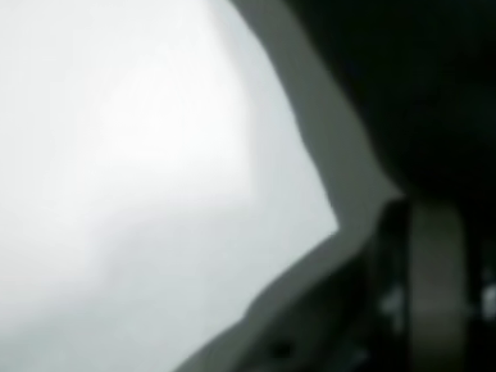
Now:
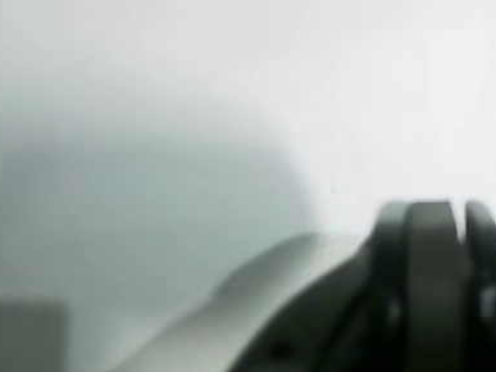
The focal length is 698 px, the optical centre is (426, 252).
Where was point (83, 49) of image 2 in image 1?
out of view
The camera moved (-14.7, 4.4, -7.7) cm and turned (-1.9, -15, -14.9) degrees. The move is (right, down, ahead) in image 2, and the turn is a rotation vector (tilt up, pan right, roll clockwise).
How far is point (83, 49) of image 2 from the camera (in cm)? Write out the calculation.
In image 1: out of view, so can't triangulate
Estimated depth ≈ 14.0 cm
